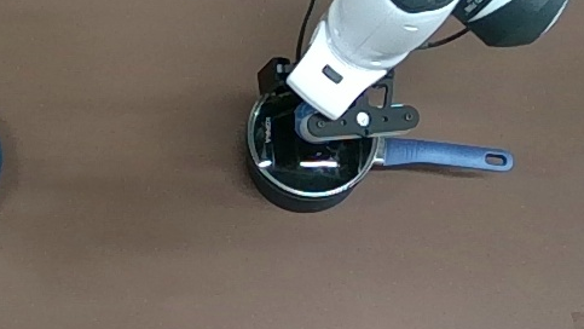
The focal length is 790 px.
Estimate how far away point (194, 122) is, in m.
1.13
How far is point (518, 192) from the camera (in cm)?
109.8
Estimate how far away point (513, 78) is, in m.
1.16
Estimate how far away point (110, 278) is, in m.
1.06
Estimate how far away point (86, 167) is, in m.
1.11
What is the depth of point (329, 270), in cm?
106.5
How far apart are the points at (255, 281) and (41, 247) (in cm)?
29.4
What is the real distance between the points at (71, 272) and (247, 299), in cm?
23.8
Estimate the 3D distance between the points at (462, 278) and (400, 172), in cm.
16.7
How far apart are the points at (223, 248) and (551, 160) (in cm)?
48.4
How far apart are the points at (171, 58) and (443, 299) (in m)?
0.51
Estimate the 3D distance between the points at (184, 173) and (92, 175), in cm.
12.9
